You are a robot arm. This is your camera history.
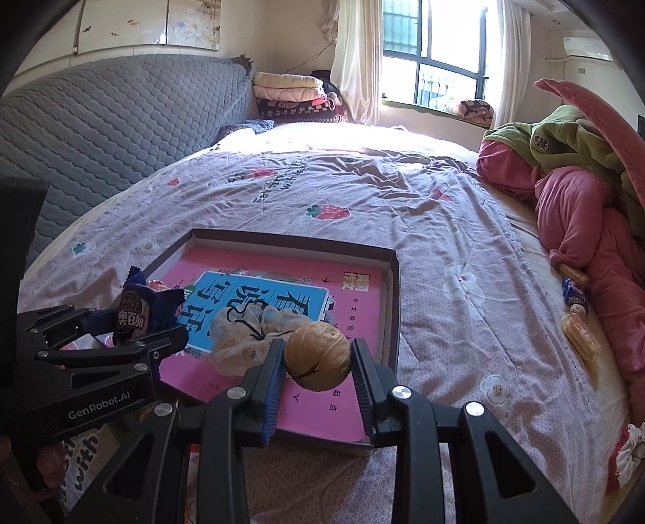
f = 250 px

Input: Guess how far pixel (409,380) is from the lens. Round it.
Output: 19 centimeters
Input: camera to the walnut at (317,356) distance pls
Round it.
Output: 10 centimeters
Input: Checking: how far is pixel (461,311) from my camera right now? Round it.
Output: 25 centimeters
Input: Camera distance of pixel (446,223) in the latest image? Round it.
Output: 41 centimeters
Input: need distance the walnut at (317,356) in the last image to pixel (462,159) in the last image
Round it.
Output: 108 centimeters
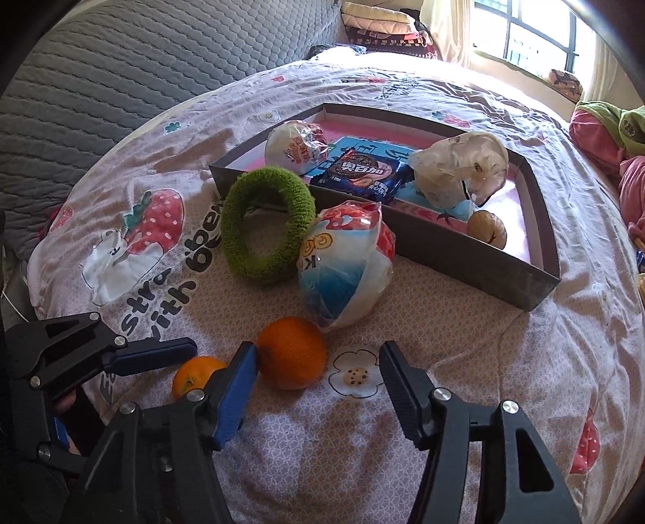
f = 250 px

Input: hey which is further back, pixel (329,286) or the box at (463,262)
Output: The box at (463,262)
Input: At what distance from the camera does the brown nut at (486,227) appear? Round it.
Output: 13 centimeters
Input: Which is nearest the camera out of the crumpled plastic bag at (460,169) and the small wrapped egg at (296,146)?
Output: The crumpled plastic bag
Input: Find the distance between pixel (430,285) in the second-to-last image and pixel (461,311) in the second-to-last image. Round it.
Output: 5 centimeters
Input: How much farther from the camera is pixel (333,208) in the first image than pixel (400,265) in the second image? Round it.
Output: 28 centimeters
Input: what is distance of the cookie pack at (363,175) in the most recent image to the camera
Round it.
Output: 17 centimeters
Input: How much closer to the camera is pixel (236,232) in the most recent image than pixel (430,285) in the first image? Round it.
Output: 12 centimeters
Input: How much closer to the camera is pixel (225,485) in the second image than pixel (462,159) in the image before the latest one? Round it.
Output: 73 centimeters
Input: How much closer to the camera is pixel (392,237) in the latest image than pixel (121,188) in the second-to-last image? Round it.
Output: 48 centimeters
